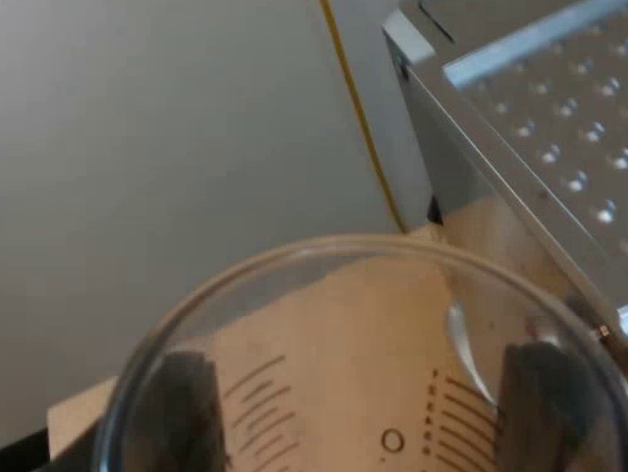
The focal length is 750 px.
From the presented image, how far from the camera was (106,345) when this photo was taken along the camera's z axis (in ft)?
4.287

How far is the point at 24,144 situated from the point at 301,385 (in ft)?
3.344

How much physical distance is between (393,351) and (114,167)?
104.3cm

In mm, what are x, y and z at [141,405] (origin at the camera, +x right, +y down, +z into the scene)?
(-21, 21, 95)

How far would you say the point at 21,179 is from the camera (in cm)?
106.4

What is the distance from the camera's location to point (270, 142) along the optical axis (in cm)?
115.1

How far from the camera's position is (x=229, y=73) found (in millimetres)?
1062

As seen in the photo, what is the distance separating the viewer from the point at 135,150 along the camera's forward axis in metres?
1.090

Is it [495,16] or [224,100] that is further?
[224,100]

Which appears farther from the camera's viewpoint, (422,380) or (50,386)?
(50,386)

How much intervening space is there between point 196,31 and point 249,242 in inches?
14.83

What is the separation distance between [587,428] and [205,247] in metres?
1.169

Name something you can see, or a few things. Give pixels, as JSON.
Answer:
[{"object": "yellow cable", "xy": [347, 78]}, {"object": "clear measuring glass", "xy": [390, 291]}]

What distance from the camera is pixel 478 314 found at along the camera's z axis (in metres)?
0.096

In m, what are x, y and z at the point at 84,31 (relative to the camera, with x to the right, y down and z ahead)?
(-0.290, -0.259, 0.973)

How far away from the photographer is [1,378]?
128.0 centimetres

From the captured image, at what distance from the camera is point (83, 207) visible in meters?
1.121

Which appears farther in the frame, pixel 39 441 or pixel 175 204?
pixel 39 441
